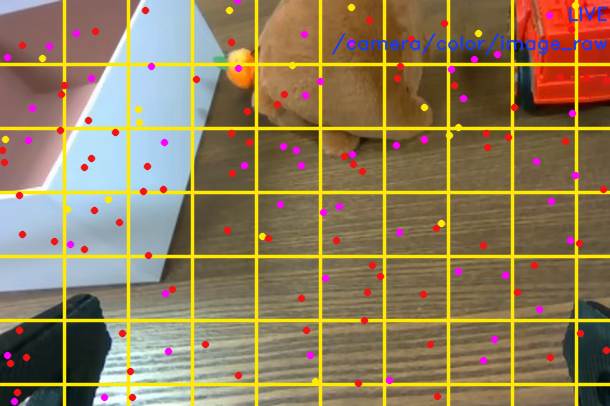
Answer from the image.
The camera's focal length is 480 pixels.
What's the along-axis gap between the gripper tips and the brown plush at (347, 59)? That'd be 6.4 inches.
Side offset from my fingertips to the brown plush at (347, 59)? Maybe 0.2 inches right.
